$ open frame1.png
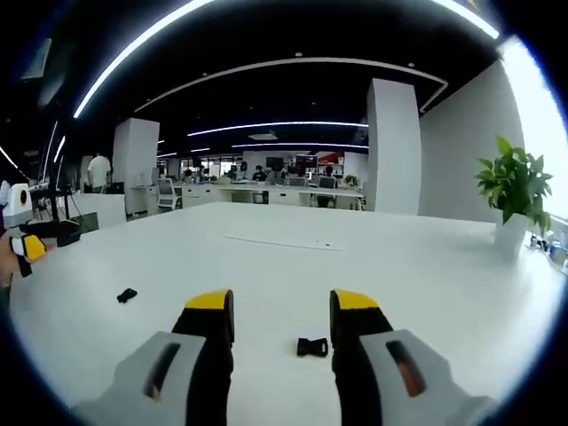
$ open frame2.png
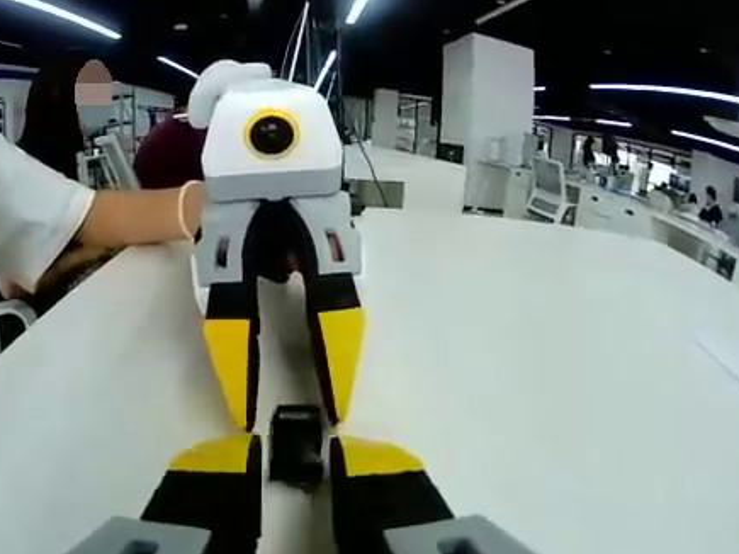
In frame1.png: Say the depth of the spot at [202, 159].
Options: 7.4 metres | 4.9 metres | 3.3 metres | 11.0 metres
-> 4.9 metres
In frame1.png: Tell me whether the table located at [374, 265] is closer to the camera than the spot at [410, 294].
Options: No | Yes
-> No
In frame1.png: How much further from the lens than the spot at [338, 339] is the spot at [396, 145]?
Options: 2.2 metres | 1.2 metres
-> 2.2 metres
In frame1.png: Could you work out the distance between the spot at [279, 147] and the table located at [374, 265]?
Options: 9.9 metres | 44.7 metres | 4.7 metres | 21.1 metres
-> 4.7 metres
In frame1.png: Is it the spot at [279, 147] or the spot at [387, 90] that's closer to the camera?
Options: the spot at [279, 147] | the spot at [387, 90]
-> the spot at [387, 90]
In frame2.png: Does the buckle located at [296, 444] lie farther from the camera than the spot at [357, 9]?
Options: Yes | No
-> No
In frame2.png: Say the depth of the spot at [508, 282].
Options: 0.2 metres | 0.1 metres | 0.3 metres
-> 0.3 metres
